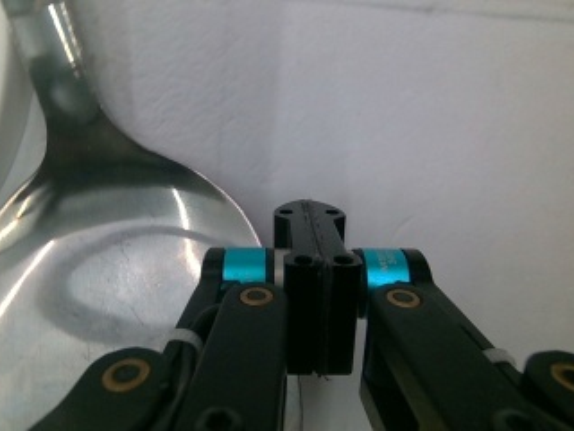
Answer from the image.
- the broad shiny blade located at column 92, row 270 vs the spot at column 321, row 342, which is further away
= broad shiny blade located at column 92, row 270
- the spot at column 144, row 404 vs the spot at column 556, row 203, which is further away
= spot at column 556, row 203
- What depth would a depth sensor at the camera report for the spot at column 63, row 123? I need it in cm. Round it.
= 11
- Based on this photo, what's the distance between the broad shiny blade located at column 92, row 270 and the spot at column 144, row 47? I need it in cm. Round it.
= 7
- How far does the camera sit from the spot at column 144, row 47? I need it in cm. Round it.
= 11
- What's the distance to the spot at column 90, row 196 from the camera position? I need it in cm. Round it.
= 10
